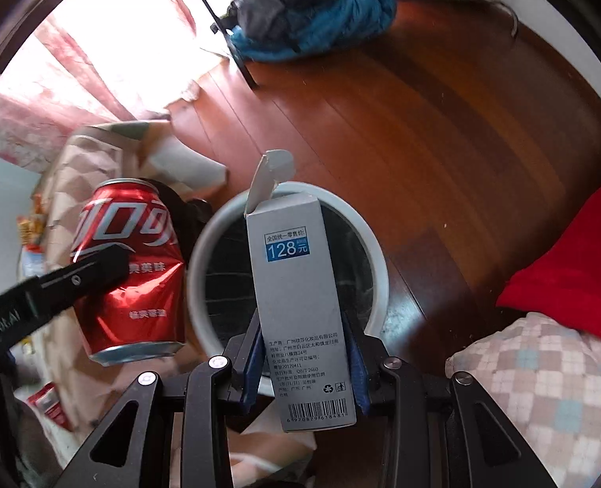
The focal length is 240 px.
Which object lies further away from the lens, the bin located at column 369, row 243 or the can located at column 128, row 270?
The bin
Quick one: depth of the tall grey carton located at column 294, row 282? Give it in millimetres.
100 mm
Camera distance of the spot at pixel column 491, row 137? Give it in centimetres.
45.8 cm
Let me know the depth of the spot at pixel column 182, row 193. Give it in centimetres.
58.2 cm
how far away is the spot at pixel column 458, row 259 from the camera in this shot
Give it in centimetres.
44.2 cm
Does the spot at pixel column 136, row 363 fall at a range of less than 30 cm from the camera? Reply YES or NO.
YES
